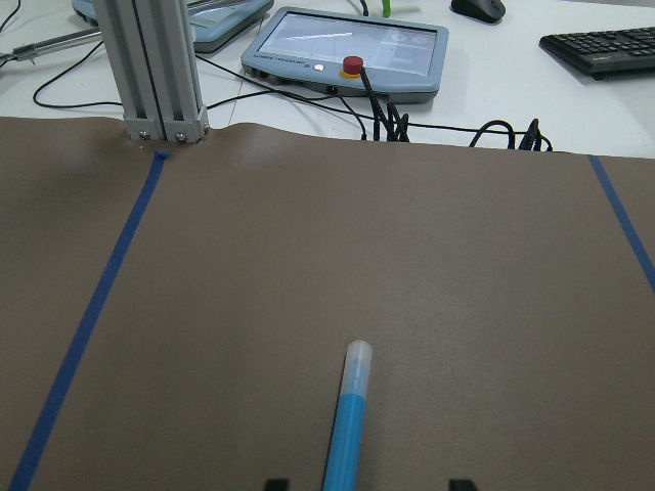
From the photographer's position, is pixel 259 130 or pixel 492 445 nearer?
pixel 492 445

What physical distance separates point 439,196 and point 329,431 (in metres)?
0.222

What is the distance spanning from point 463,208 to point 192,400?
0.259m

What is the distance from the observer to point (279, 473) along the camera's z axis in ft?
0.830

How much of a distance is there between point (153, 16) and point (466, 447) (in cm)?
36.1

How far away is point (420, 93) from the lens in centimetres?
66.5

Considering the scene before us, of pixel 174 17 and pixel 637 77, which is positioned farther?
pixel 637 77

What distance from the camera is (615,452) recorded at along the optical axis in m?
0.268

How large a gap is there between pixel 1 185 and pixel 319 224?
0.870 ft

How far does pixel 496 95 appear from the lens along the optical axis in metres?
0.718

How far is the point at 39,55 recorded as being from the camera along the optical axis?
0.701 meters

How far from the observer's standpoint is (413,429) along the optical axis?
27.2 cm

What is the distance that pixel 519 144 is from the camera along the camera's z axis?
566 millimetres

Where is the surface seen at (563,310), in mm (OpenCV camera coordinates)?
(166, 47, 333)

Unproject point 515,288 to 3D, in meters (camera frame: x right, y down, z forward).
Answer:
(0.136, 0.033, 0.344)

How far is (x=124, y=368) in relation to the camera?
0.288 metres

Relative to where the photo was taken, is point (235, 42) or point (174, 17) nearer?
point (174, 17)

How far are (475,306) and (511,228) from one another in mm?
90

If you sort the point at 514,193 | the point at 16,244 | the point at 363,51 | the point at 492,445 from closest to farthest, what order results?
the point at 492,445, the point at 16,244, the point at 514,193, the point at 363,51

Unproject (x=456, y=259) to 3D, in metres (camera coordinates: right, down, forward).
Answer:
(0.098, 0.012, 0.360)

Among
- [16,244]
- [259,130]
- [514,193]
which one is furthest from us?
[259,130]

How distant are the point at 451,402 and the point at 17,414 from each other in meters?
0.250

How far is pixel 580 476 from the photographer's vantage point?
0.259 m
